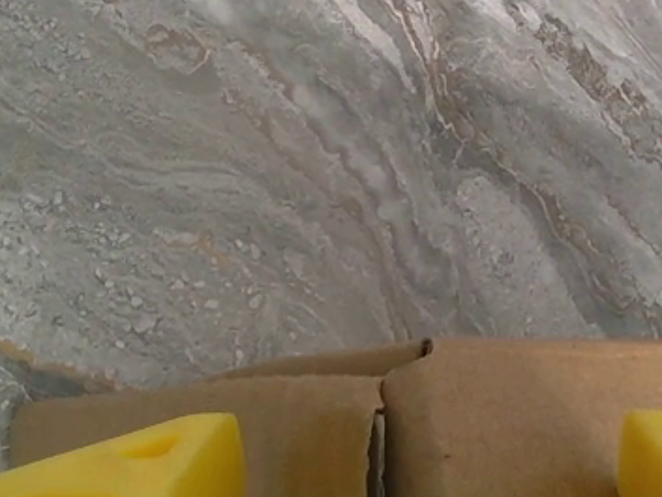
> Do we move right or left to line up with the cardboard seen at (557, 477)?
right
